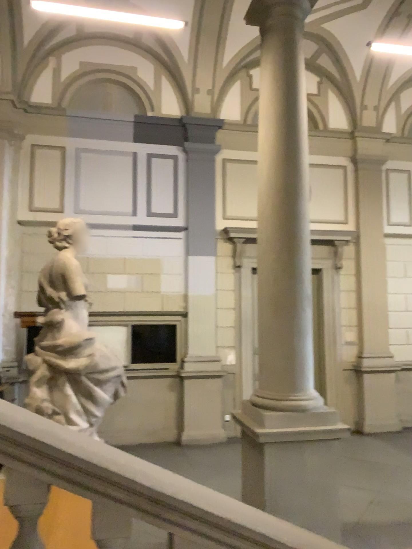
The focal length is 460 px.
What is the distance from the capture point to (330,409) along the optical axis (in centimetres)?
425

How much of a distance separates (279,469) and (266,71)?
3867mm

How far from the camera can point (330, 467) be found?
418 cm

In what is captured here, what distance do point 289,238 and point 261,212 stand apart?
38 centimetres

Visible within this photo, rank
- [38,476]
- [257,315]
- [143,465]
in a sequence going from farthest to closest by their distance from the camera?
[257,315] > [143,465] > [38,476]

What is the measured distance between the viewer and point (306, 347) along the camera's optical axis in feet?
14.4

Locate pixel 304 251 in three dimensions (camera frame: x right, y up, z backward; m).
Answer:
(0.95, 0.21, -4.48)

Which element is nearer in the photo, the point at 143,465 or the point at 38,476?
the point at 38,476

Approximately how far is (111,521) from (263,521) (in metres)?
0.54

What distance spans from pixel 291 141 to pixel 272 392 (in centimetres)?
246

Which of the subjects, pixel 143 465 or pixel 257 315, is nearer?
pixel 143 465

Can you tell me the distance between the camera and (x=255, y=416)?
4184mm

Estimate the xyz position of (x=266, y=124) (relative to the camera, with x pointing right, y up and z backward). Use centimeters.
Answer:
(60, 150, -464)

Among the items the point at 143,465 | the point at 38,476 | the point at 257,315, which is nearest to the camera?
the point at 38,476

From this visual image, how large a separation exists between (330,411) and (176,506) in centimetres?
304

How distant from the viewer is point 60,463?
57.4 inches

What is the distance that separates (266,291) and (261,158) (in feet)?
4.37

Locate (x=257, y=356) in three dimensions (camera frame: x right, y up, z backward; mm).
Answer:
(488, -801, -4430)

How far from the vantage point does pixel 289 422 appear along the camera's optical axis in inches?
162

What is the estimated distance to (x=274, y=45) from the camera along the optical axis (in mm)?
4617

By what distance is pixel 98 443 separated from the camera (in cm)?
164

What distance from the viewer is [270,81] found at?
4633 mm
